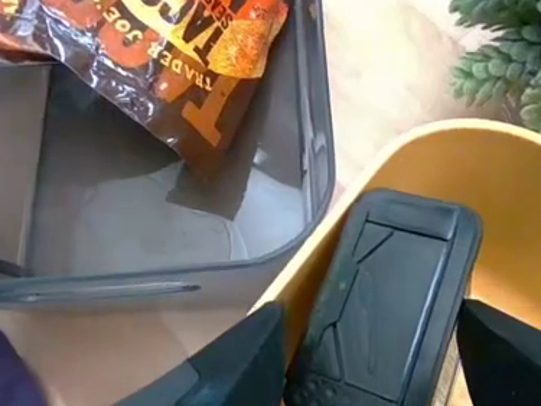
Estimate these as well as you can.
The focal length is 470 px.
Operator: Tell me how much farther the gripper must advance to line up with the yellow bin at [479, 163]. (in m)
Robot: Something like 0.04 meters.
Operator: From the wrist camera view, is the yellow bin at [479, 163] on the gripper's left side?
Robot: no
